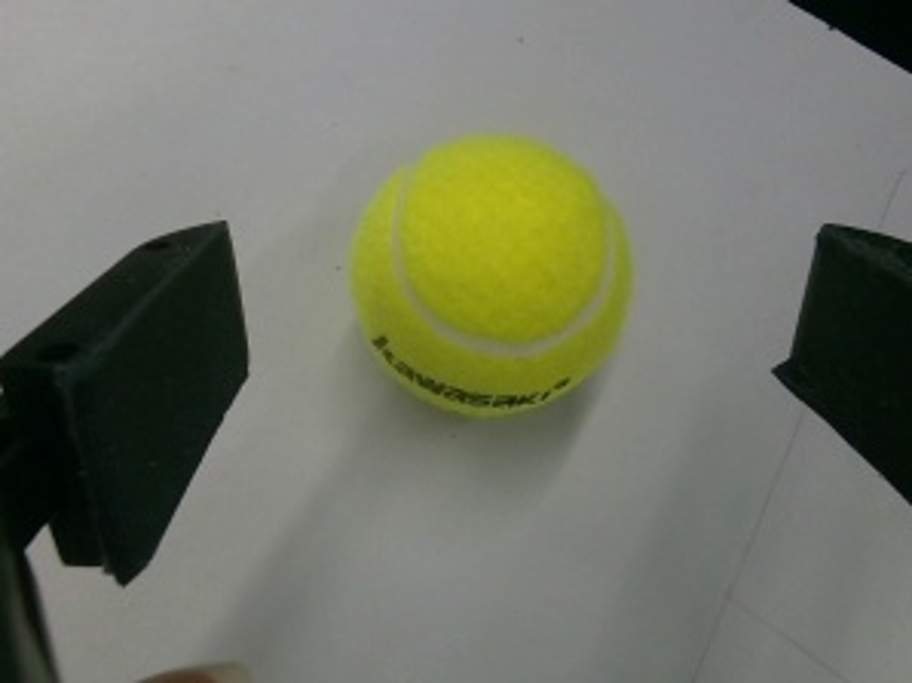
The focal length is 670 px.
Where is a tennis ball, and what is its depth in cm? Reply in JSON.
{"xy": [488, 246], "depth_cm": 13.2}
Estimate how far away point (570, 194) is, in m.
0.141
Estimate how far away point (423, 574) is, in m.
0.161
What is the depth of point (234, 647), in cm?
14.6
